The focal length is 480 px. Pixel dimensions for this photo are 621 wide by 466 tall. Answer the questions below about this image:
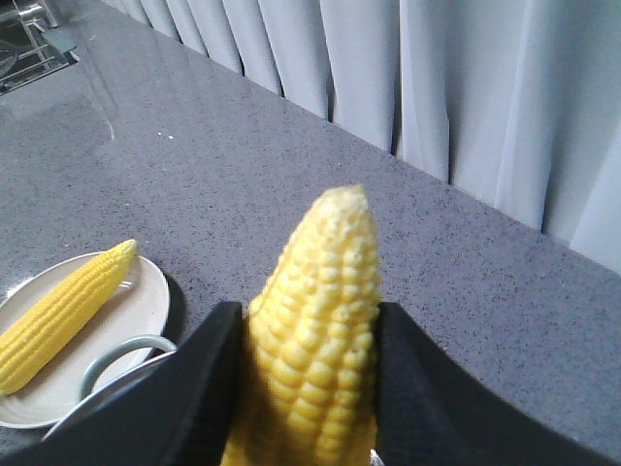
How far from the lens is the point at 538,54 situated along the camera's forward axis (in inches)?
14.67

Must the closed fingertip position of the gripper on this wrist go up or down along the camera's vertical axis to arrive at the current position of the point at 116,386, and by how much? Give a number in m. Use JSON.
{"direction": "down", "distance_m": 0.071}

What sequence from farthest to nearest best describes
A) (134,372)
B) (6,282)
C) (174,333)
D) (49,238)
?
(49,238)
(6,282)
(174,333)
(134,372)

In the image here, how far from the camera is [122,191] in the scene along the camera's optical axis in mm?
663

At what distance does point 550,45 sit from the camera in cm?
36.6

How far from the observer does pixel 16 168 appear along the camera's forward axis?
29.82 inches

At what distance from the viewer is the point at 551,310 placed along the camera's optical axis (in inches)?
16.71

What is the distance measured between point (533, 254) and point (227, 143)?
17.31 inches

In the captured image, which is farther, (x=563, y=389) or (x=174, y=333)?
(x=174, y=333)

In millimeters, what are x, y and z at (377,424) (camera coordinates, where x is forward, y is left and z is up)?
(114, -17, -50)

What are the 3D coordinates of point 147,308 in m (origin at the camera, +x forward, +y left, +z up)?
(0.493, 0.166, -0.094)

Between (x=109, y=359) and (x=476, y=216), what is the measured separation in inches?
15.27

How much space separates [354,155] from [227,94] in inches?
11.76

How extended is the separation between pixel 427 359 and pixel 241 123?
2.249ft

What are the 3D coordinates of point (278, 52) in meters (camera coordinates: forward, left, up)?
(0.704, 0.043, 0.243)

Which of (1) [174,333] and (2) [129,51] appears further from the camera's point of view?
(2) [129,51]

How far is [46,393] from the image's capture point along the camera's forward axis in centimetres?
44.1

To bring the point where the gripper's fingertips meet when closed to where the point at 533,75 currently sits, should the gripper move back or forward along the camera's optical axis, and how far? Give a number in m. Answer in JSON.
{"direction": "forward", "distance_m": 0.265}

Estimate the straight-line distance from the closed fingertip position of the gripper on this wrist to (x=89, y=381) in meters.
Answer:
0.247

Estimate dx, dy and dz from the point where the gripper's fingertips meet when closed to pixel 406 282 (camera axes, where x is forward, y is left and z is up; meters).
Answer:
(0.352, -0.097, -0.035)

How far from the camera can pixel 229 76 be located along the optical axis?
33.91 inches

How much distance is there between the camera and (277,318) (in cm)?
10.5

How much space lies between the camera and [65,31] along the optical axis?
119.4 cm

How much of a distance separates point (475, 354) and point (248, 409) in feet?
1.136

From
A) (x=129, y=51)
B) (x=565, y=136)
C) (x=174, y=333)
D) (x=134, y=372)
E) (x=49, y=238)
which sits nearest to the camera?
(x=134, y=372)

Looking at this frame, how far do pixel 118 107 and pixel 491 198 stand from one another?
0.654 m

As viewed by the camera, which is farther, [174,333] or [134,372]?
[174,333]
